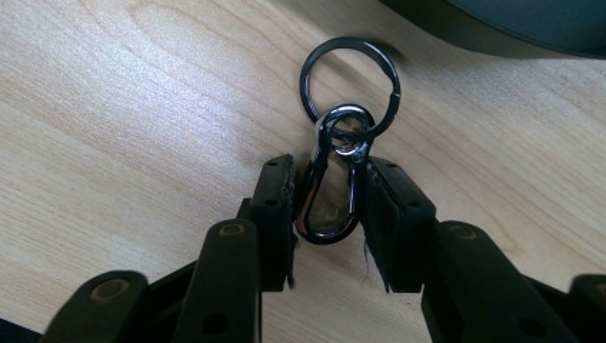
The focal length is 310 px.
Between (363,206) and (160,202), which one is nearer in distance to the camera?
(363,206)

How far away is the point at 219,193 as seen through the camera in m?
0.11

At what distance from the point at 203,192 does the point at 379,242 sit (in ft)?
0.20

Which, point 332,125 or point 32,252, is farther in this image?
point 32,252

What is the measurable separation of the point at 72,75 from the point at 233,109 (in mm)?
51

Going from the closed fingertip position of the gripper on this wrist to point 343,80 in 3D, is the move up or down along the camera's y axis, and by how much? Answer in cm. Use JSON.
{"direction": "up", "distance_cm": 3.4}

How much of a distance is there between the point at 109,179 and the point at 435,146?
112mm

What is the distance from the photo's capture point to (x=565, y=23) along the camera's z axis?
3.50 inches

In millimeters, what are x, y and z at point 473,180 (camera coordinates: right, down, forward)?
(59, 3, 106)

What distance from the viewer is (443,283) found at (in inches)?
2.38

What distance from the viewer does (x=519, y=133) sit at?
101 millimetres

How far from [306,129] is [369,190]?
1.19 inches

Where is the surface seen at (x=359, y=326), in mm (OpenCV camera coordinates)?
(24, 64, 128)

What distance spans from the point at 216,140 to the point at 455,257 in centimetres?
7.7

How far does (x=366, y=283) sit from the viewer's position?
0.397 ft

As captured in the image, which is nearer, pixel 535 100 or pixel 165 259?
pixel 535 100

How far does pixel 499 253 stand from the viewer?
0.06 metres

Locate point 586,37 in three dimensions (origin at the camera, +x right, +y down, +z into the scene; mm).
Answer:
(83, -39, 90)

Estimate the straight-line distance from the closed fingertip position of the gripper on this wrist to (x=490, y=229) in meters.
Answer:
0.06

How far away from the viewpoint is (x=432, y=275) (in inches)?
2.64

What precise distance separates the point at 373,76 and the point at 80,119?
0.10 metres

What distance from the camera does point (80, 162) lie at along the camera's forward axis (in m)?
0.10

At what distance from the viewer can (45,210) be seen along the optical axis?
11.2 cm

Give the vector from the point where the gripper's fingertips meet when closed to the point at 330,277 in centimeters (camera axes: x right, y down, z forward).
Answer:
(0.2, 3.5, 0.8)

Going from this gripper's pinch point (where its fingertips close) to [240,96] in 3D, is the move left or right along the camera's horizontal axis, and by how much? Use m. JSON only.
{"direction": "left", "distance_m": 0.028}
